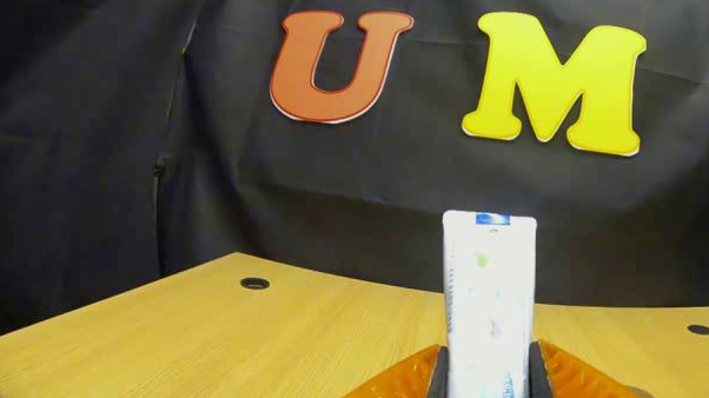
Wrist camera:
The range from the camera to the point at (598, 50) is 55.7cm.
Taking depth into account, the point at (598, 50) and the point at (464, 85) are 28.2cm apart.
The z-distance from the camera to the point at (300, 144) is 78.0cm.
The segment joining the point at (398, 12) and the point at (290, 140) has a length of 38.0cm.
